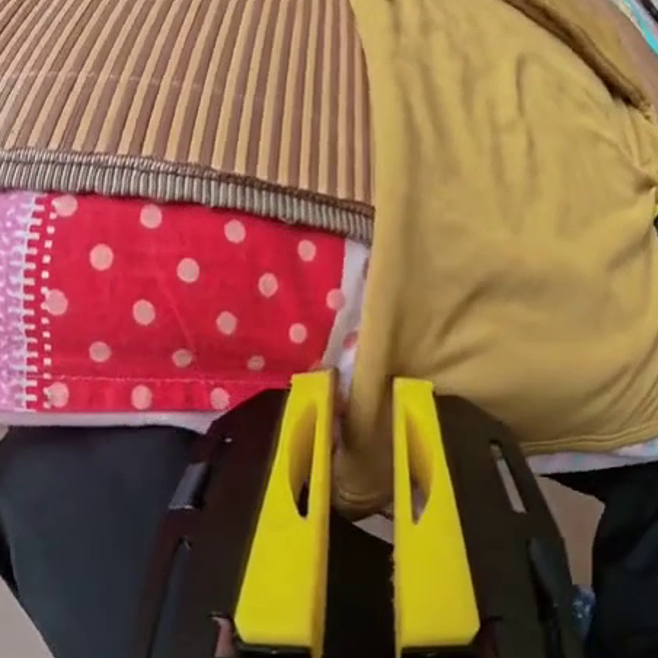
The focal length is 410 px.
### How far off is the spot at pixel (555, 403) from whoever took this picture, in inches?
Depth: 9.9 in.

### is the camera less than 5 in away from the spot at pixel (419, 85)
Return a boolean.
False

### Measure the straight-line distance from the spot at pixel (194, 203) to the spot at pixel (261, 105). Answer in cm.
Close to 5.9 cm.

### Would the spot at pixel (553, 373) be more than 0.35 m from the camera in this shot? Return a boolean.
False

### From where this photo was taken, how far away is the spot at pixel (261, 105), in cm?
It's roughly 17.7 cm from the lens.

